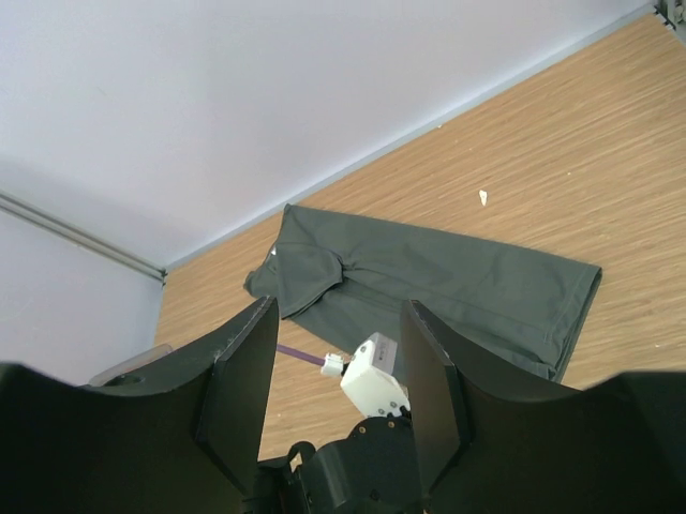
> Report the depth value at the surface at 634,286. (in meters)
0.458 m
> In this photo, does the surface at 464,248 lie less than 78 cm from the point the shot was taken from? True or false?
true
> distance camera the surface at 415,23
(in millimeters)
622 mm
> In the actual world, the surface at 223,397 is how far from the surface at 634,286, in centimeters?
50.7 cm
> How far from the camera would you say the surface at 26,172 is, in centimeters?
82.6 cm
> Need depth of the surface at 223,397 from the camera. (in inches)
3.3 in
